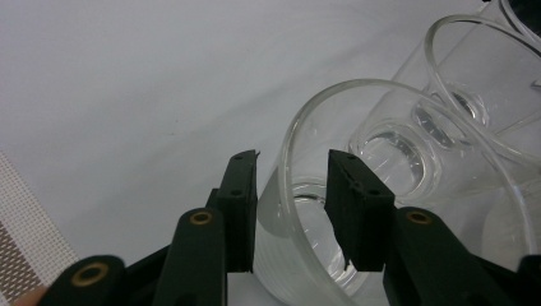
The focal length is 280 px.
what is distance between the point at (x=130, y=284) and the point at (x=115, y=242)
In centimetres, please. 7.8 centimetres
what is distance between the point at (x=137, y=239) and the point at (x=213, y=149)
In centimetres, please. 6.0 centimetres
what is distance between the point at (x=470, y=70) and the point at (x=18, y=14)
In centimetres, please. 27.4 centimetres
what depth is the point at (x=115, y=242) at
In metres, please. 0.126 metres
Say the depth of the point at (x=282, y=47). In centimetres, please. 20.9 centimetres
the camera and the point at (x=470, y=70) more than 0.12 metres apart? yes
